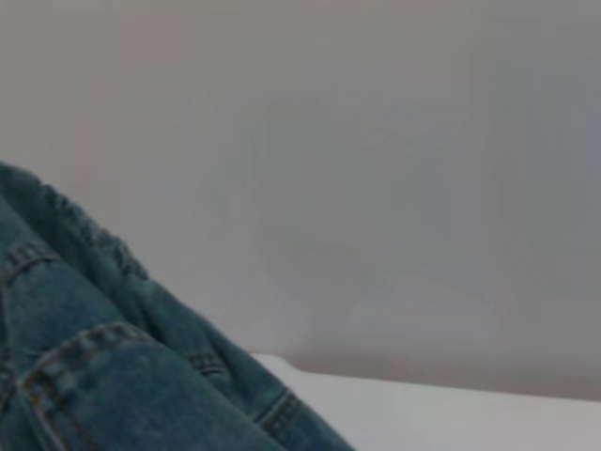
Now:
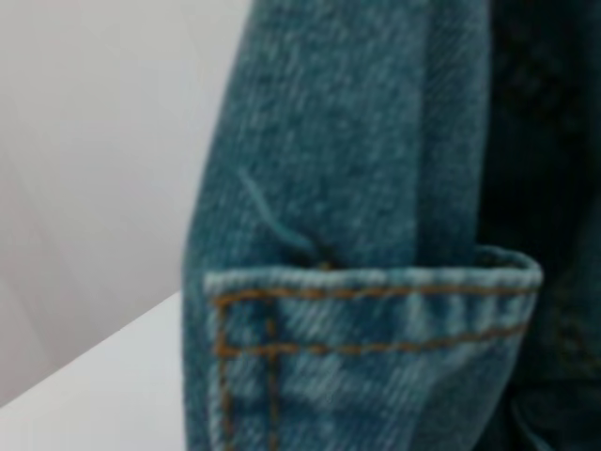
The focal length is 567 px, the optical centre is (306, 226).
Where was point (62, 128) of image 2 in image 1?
out of view
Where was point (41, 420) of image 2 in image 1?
out of view
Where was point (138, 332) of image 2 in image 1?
out of view
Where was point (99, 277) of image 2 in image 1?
out of view
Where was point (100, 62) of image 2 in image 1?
out of view
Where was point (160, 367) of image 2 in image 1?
out of view
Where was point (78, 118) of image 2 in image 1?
out of view
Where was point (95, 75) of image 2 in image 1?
out of view
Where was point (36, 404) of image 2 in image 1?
out of view
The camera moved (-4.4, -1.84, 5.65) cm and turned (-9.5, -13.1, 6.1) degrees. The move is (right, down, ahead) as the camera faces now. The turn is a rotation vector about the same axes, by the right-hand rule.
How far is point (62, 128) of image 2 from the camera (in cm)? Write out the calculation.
Match in image 1: out of view, so can't triangulate
Estimated depth ≈ 79.0 cm
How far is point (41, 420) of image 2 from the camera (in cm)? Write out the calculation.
Match in image 1: out of view, so can't triangulate
Estimated depth ≈ 50.2 cm
